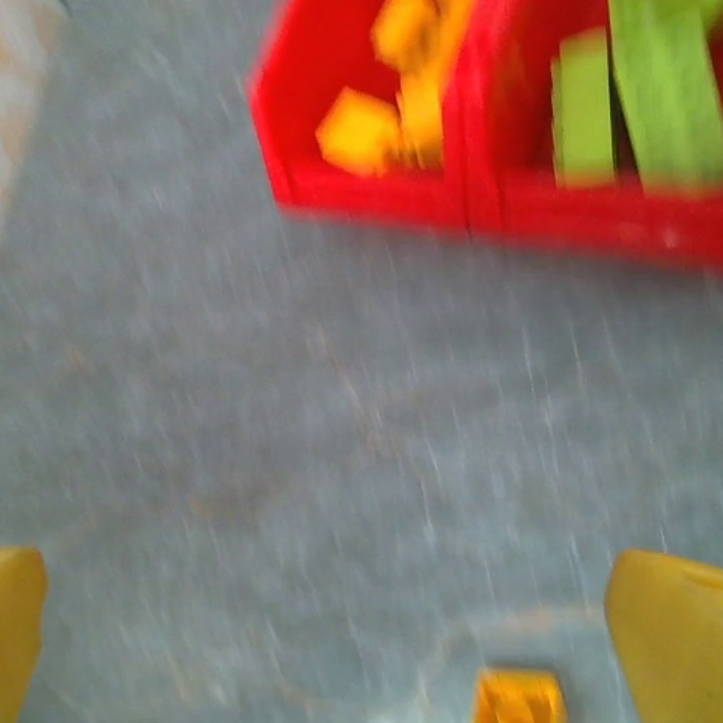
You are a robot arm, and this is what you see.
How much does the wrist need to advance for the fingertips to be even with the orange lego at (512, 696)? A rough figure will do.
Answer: 3 inches
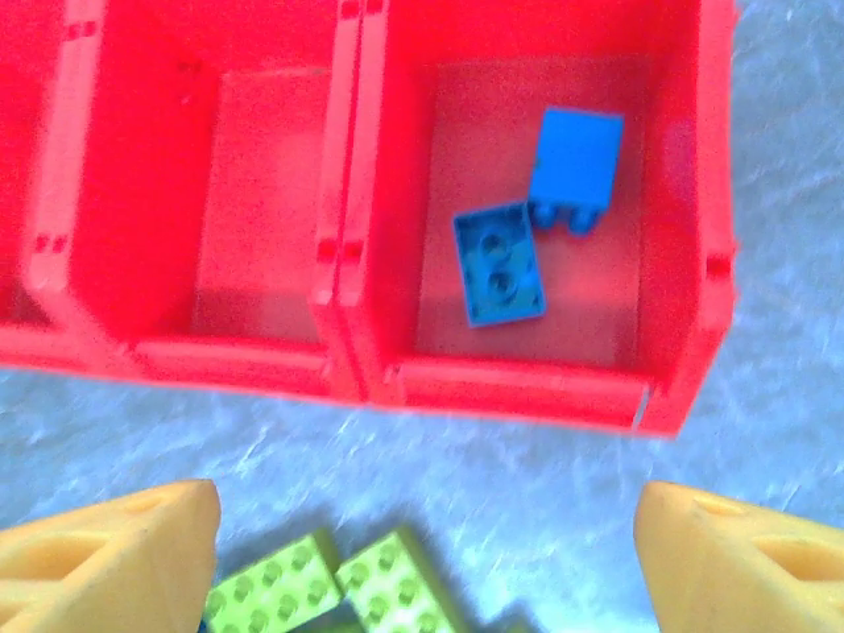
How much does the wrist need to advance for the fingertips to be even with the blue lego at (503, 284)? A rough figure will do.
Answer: 5 inches
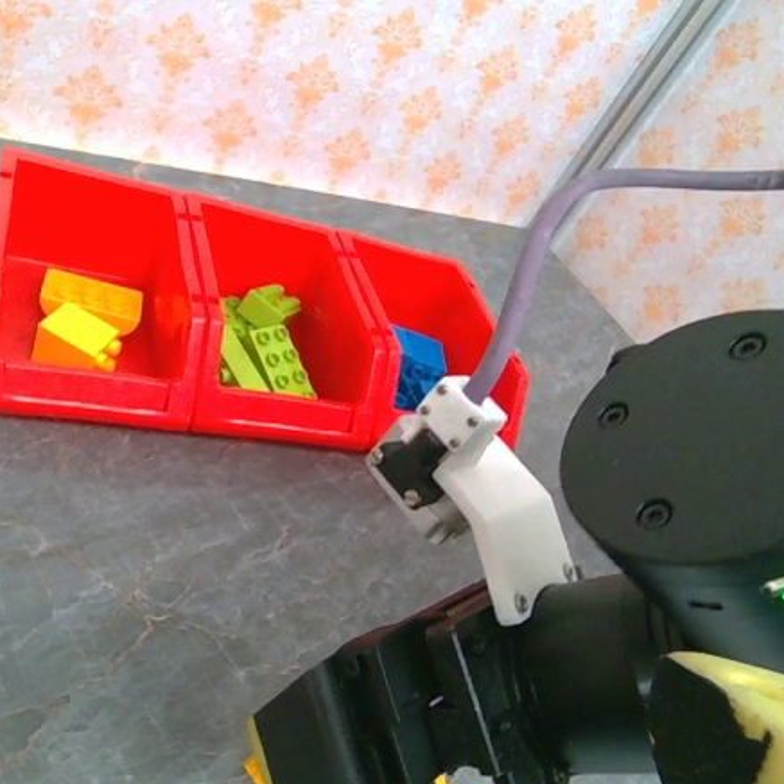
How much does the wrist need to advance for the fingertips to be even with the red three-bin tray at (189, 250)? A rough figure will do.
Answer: 15 inches
